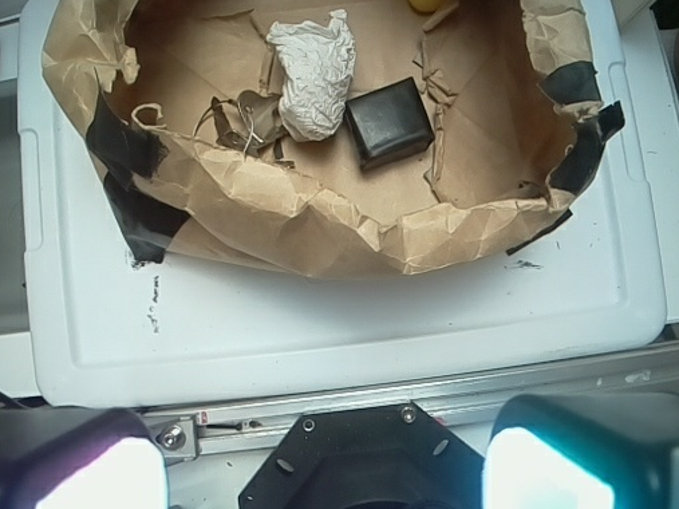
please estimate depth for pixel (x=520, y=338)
Roughly 28.4 centimeters

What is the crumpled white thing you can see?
It looks like a crumpled piece of paper or tissue.

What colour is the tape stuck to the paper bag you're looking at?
Black

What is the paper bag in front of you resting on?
The paper bag is resting on a plastic lid.

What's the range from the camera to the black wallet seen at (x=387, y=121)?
Roughly 27.4 centimeters

